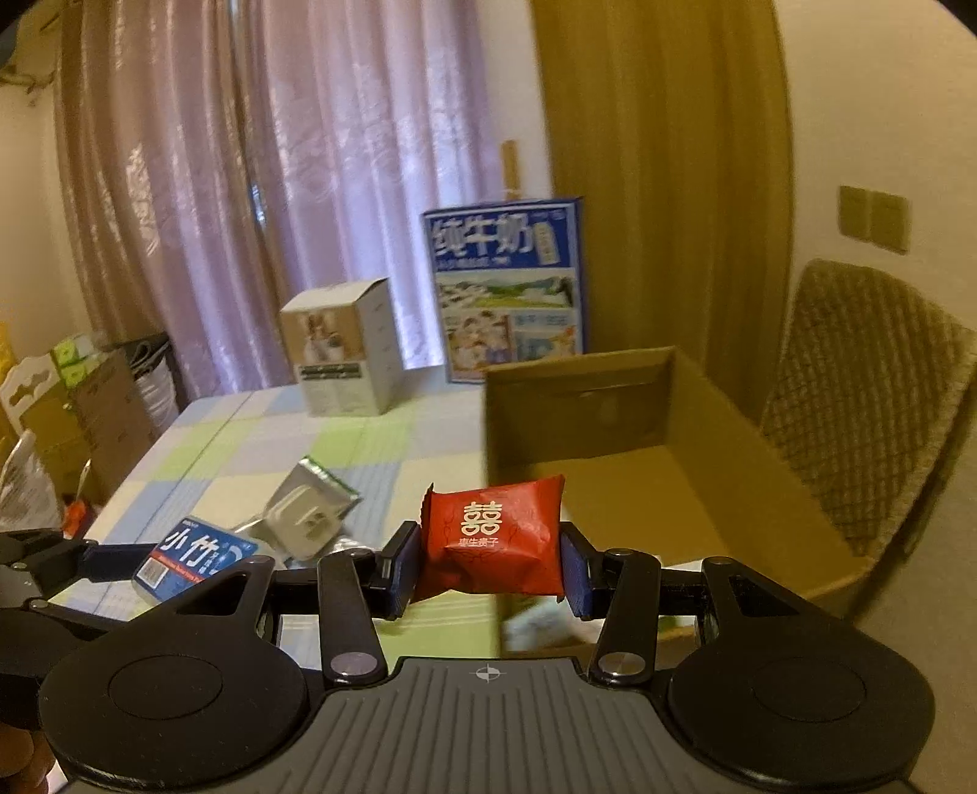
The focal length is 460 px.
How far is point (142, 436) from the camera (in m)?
1.23
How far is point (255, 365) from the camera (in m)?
1.57
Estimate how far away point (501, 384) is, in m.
0.47
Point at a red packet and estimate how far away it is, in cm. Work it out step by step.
Position in the image: (494, 538)
Endpoints: (489, 487), (491, 594)
Apparent size = √((491 − 489)² + (594 − 487)²) = 107 px
Real size ≈ 3.3 cm
Distance from the camera = focal length × real size / apparent size = 460 × 3.3 / 107 = 14.2 cm
